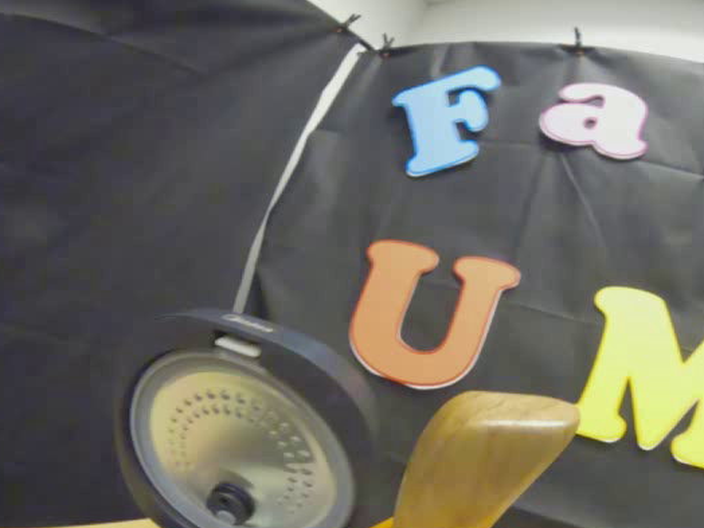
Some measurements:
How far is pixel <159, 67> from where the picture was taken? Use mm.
1020 mm
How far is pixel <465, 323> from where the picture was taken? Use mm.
751 mm
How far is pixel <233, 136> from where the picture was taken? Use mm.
1083 mm
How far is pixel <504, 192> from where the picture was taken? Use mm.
829 mm
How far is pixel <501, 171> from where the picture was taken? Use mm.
852 mm
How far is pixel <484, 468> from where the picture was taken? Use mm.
84 mm
